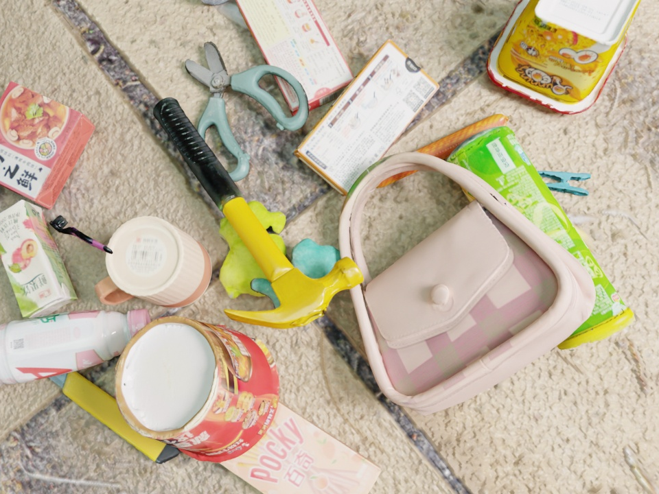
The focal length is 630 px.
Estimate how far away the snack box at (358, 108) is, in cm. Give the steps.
Edge pixels: (414, 62), (320, 175)
True size across the line of sight ≈ 15.5 cm
Apparent size = √((414 − 320)² + (175 − 62)²) = 147 px
Distance = focal length × true size ÷ apparent size = 630 × 15.5 ÷ 147 = 66.4 cm
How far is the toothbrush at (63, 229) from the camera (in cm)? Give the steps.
Edge pixels: (56, 216), (111, 254)
True size across the line of sight ≈ 6.9 cm
Apparent size = √((111 − 56)² + (254 − 216)²) = 67 px
Distance = focal length × true size ÷ apparent size = 630 × 6.9 ÷ 67 = 64.9 cm
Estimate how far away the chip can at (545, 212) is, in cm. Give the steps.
Edge pixels: (480, 132), (604, 338)
True size across the line of sight ≈ 23.1 cm
Apparent size = √((604 − 480)² + (338 − 132)²) = 240 px
Distance = focal length × true size ÷ apparent size = 630 × 23.1 ÷ 240 = 60.6 cm
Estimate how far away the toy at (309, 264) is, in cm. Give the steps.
Edge pixels: (266, 296), (330, 245)
True size across the line of sight ≈ 8.4 cm
Apparent size = √((330 − 266)² + (296 − 245)²) = 82 px
Distance = focal length × true size ÷ apparent size = 630 × 8.4 ÷ 82 = 64.5 cm
